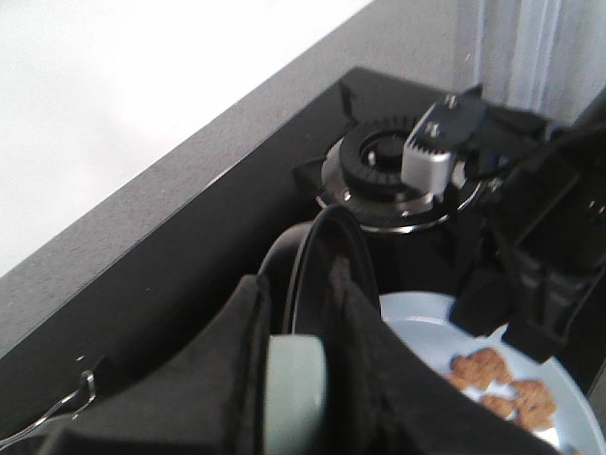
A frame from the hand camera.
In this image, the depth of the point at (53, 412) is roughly 13.4 inches.
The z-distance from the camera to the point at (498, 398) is 12.4 inches.
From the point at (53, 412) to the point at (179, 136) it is 14.6 inches.
